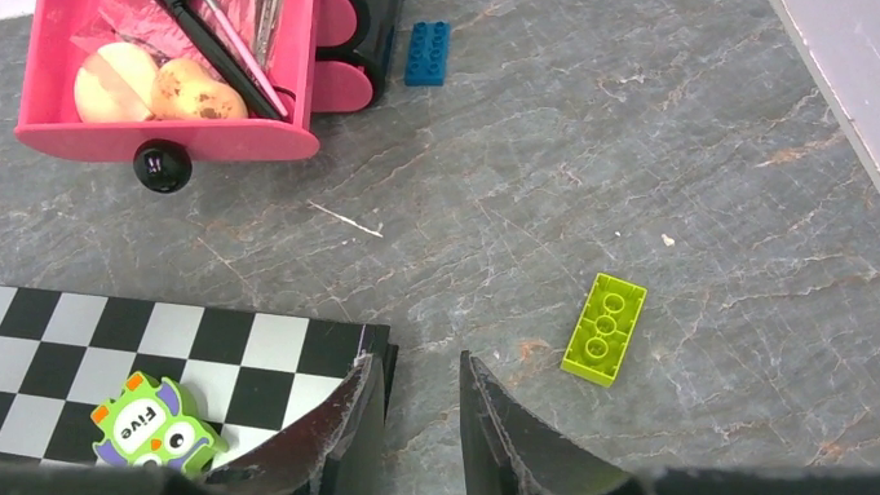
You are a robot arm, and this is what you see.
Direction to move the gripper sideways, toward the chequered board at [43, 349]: left.
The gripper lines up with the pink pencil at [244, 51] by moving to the left.
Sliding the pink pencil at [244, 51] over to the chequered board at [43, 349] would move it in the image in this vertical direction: down.
